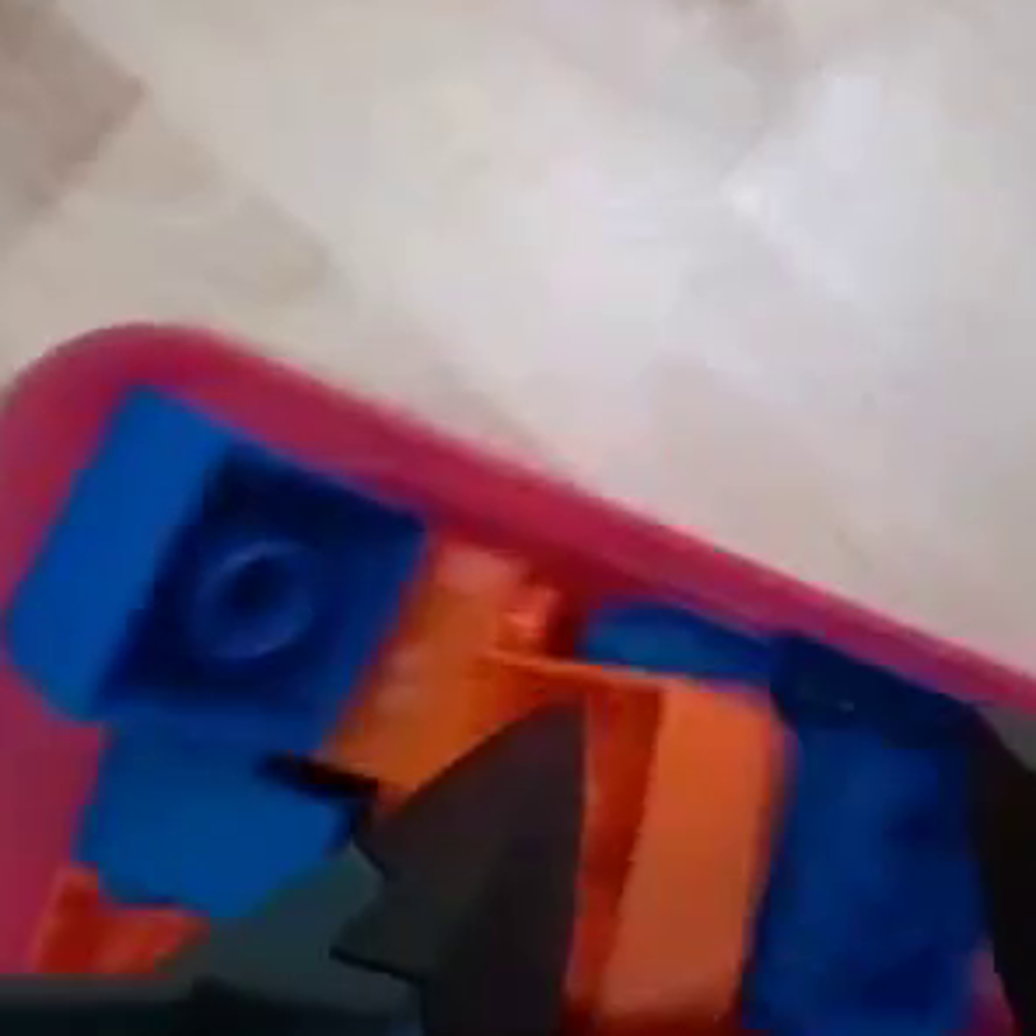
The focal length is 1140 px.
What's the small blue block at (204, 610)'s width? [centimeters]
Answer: Approximately 3.4cm.
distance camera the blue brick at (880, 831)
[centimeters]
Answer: The depth is 11.8cm.
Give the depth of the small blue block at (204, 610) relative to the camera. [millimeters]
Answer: About 115mm from the camera.
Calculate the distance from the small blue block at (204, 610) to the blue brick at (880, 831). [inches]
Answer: Somewhere around 2.9in.
